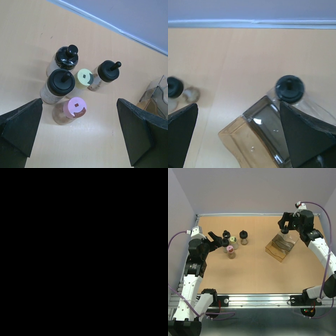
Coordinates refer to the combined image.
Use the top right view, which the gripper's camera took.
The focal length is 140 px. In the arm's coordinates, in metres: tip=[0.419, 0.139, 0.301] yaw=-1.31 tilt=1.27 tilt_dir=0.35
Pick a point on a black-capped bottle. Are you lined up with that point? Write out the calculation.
Black-capped bottle: pixel (290, 88)
Spot straight below the gripper: (267, 129)
Gap right in the picture: about 0.065 m
Gap up in the picture: about 0.069 m
Picture right, in the arm's axes = (cos(yaw), sin(yaw)) = (cos(-1.31), sin(-1.31)) = (0.258, -0.966)
Picture up, in the arm's axes = (-sin(yaw), cos(yaw)) = (0.966, 0.258)
Move = gap right * picture right + gap up * picture up = 0.065 * (0.258, -0.966) + 0.069 * (0.966, 0.258) = (0.083, -0.045) m
Goal = tip + move = (0.419, 0.139) + (0.083, -0.045) = (0.502, 0.094) m
Length of the move = sqrt(0.083^2 + (-0.045)^2) = 0.094 m
Lined up (within 0.02 m)? 0.094 >= 0.02, so no
